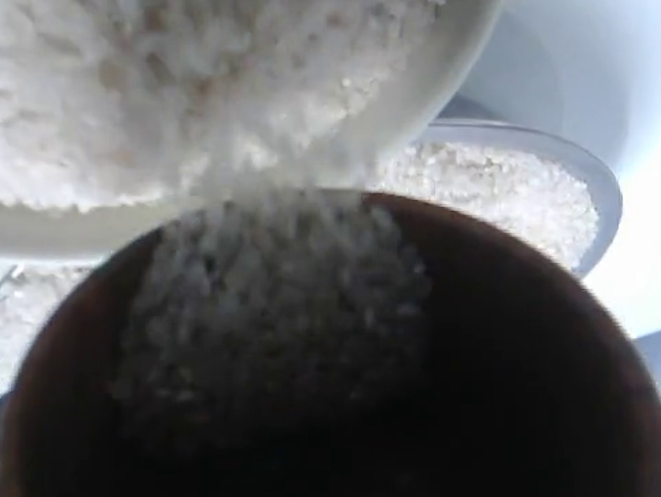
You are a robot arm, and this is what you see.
Question: Please compute the straight-line distance between the spot at (537, 418) and the spot at (205, 81). Report lengths in cm.
Answer: 8.2cm.

Question: Do you think the spot at (25, 197) or the spot at (537, 418) is closer to the camera?
Answer: The spot at (537, 418).

Question: How far does the spot at (305, 43) lie from the point of view of this shot? Report lengths in cm.
Answer: 12.3cm.

